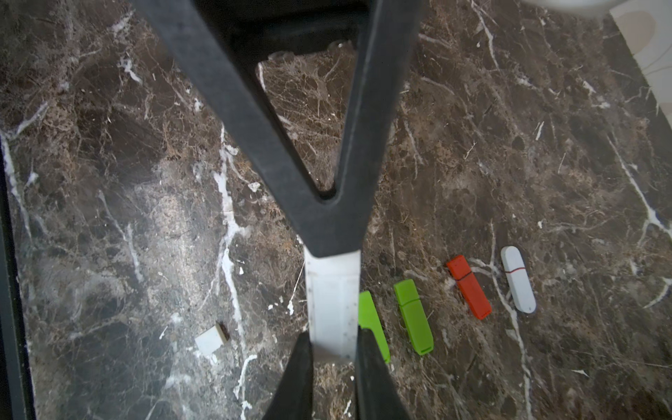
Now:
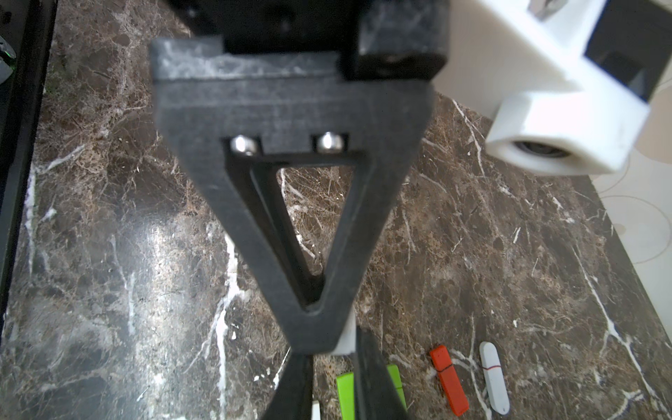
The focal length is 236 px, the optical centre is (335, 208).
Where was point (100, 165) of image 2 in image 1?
[69, 121]
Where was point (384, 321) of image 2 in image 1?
[395, 239]
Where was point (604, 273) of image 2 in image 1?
[646, 158]
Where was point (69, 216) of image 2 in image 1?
[52, 178]
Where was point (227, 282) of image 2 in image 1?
[225, 222]
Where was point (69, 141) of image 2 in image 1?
[31, 101]
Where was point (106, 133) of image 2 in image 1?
[67, 86]
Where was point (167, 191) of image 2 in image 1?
[144, 138]
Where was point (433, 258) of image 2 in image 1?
[444, 168]
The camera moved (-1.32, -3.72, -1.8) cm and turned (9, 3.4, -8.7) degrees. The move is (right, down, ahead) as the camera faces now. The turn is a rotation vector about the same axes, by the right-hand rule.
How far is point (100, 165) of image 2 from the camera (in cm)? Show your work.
Same point in image 1: (69, 121)
Lens distortion: small
Corrected for the turn = (69, 121) rotated by (-9, -3.4, 8.7) degrees = (66, 117)
Shift in y = 117 - 165 = -48 px
Pixels from centre = 117 - 208 = -91 px
Depth = (focal length * move down - pixels from centre * move ahead) / shift = (236 * (-3.72) - (-91) * (-1.8)) / (-48) = (-877.92 - 163.8) / (-48) = -1041.72 / (-48) = 21.7 cm
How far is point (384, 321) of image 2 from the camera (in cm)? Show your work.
Same point in image 1: (395, 239)
Lens distortion: small, but non-square pixels can throw off triangulation
Estimated depth: about 24.2 cm
